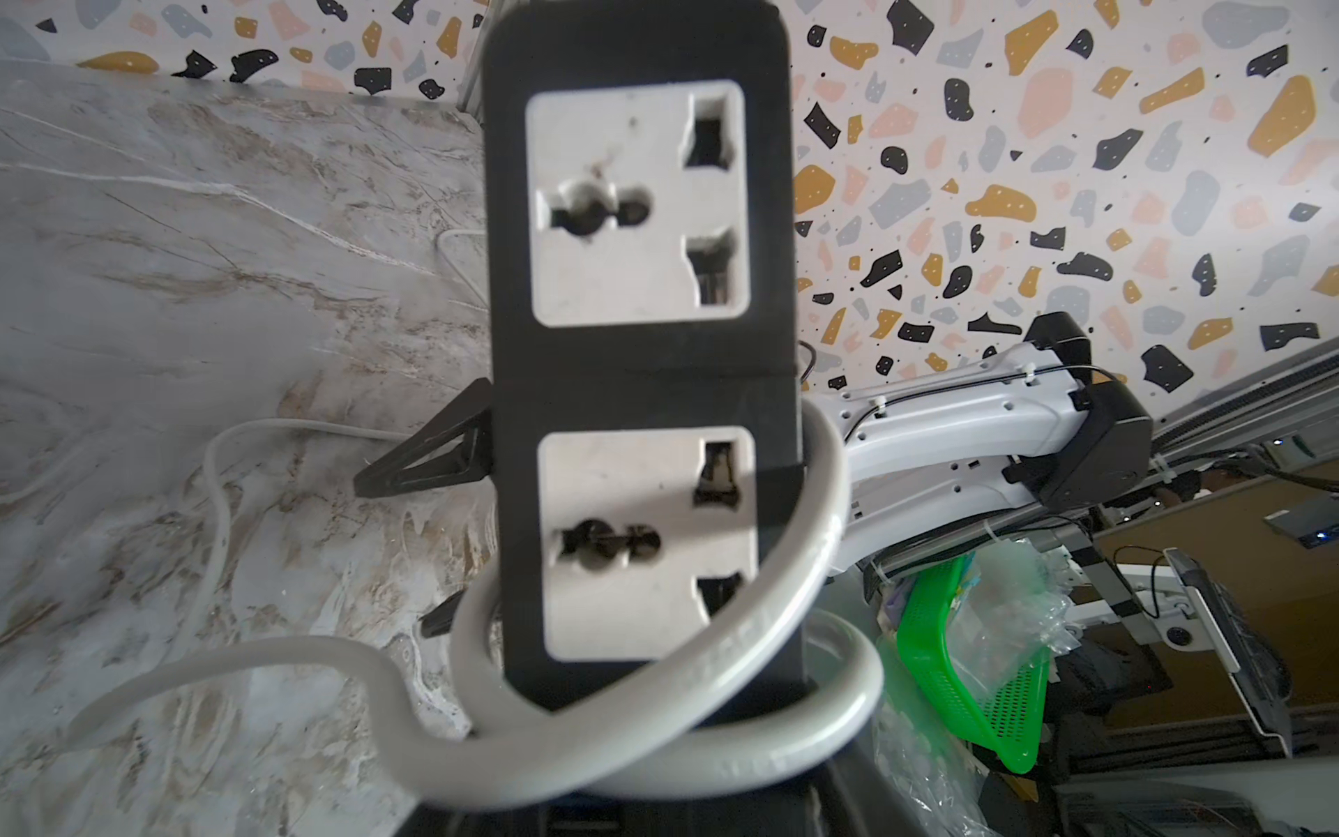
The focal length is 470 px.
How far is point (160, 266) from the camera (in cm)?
36.8
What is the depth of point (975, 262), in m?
0.608
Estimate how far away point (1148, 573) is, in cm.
62.8
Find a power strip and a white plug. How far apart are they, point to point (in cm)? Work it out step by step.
Power strip: at (648, 475), depth ≈ 6.9 cm
White plug: at (634, 155), depth ≈ 6.7 cm
Gap across the image ≈ 4.3 cm
Depth gap = 6.9 - 6.7 = 0.2 cm
Straight-line distance = √(gap across the image² + depth gap²) = √(4.3² + 0.2²) = 4.3 cm
